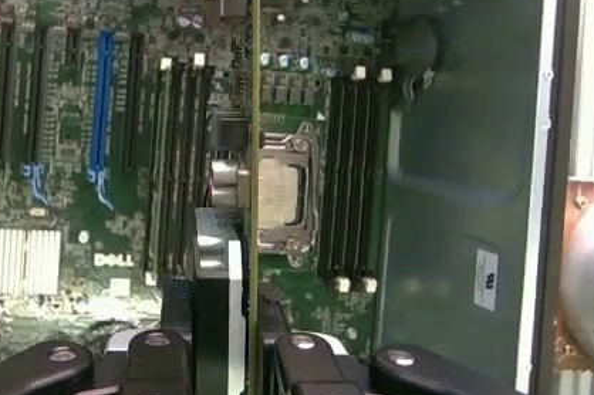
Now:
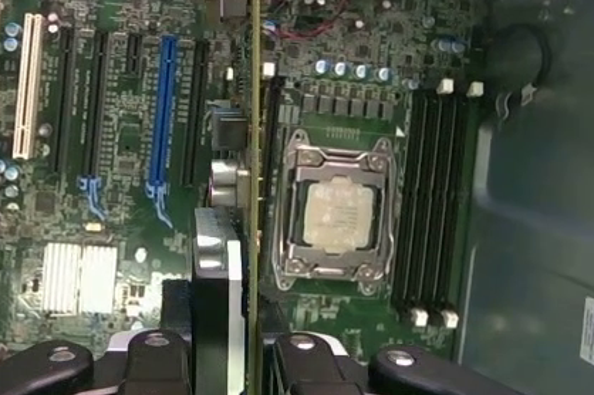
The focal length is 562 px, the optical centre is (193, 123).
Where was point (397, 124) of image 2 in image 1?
[318, 109]
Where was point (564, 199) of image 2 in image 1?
[459, 167]
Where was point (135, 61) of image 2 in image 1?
[74, 54]
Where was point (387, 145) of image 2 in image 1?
[309, 128]
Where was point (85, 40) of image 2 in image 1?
[26, 34]
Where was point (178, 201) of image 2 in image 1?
[118, 184]
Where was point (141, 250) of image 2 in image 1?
[84, 233]
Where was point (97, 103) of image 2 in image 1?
[38, 94]
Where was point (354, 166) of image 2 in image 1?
[280, 148]
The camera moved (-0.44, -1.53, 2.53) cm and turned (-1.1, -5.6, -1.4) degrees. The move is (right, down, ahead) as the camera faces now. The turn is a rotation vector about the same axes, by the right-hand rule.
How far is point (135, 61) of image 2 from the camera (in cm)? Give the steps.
In image 1: (74, 54)
Lens distortion: small
Without the rotation = (74, 54) rotated by (1.1, 5.6, 1.4) degrees = (132, 42)
Disparity in y = 42 - 61 = -19 px
Pixels from centre = 42 - 123 = -81 px
Depth = (focal length * move down - pixels from centre * move ahead) / disparity = (562 * (-1.53) - (-81) * 2.53) / (-19) = (-859.86 - (-204.93)) / (-19) = -654.93 / (-19) = 34.5 cm
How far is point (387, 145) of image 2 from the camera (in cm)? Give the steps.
In image 1: (309, 128)
Lens distortion: small
Without the rotation = (309, 128) rotated by (1.1, 5.6, 1.4) degrees = (368, 121)
Disparity in y = 121 - 145 = -24 px
Pixels from centre = 121 - 123 = -2 px
Depth = (focal length * move down - pixels from centre * move ahead) / disparity = (562 * (-1.53) - (-2) * 2.53) / (-24) = (-859.86 - (-5.06)) / (-24) = -854.8 / (-24) = 35.6 cm
